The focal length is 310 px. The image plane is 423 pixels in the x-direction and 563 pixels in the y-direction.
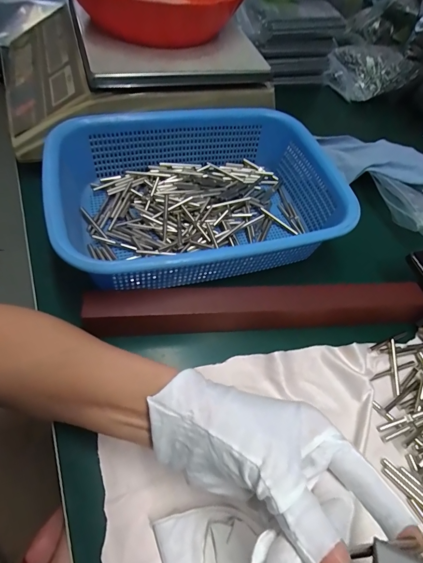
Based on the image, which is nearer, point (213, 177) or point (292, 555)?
point (292, 555)

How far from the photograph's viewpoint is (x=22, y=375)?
0.655 feet

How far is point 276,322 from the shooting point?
29.3 cm

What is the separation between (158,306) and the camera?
10.18 inches

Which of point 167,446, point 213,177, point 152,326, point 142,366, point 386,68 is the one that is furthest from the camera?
point 386,68

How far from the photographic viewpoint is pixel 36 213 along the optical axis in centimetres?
47.9

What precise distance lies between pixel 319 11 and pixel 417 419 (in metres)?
0.581

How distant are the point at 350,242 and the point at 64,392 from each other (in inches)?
16.19

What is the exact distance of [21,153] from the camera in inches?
13.26

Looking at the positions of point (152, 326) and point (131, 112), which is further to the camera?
point (131, 112)

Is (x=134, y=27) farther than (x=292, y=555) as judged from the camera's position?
Yes

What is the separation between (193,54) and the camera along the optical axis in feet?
1.170

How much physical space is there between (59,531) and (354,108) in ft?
2.539

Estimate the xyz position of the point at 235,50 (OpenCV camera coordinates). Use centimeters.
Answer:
(2.9, -27.8, 37.8)

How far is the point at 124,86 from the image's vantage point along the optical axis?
12.56 inches

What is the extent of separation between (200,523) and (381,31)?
834mm

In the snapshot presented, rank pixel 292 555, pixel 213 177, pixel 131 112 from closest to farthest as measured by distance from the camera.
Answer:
1. pixel 292 555
2. pixel 131 112
3. pixel 213 177

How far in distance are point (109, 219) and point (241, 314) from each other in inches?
7.18

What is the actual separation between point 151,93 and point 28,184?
20.1cm

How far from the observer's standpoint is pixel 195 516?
21.1 centimetres

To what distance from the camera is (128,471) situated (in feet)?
0.742

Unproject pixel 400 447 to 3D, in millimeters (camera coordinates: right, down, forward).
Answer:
(156, 137, 260)

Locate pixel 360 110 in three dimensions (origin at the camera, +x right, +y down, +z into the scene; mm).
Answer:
(270, -311, 571)
